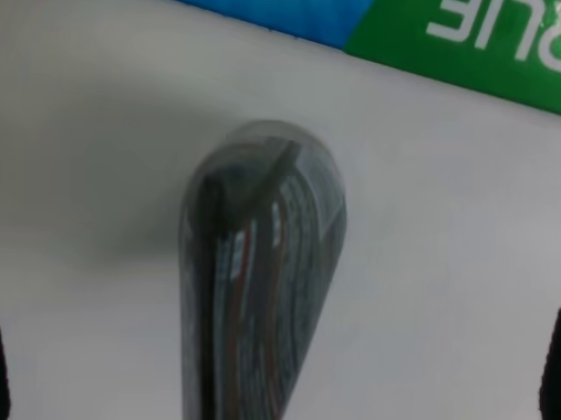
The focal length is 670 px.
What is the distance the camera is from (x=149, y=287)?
23.8cm

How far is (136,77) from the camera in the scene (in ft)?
0.709

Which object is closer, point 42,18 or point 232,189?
point 232,189

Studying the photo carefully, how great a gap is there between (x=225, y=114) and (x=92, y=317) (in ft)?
0.293

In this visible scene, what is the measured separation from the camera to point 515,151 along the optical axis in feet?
0.706

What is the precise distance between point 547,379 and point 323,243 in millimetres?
59

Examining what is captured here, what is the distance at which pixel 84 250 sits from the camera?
235 millimetres

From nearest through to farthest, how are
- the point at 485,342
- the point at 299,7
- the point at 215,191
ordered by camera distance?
the point at 215,191 < the point at 299,7 < the point at 485,342

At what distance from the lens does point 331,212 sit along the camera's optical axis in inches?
6.78

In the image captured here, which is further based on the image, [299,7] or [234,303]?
[299,7]

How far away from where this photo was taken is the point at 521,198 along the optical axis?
21.9 centimetres

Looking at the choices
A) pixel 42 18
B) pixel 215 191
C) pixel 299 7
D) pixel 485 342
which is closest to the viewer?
pixel 215 191

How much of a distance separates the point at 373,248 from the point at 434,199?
0.026 m

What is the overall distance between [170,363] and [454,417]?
0.338ft

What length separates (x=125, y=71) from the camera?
216mm

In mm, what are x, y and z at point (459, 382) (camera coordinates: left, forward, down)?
(-63, 240, 60)

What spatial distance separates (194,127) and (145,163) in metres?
0.021

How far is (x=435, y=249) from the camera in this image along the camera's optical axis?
0.226 meters

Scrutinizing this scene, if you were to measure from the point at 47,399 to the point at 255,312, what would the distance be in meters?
0.161

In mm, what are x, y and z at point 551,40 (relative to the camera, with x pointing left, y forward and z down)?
(-65, 165, -41)

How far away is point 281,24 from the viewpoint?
0.550 ft

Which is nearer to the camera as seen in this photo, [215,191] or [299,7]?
[215,191]

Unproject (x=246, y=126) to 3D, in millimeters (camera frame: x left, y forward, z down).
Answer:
(11, 218, -27)
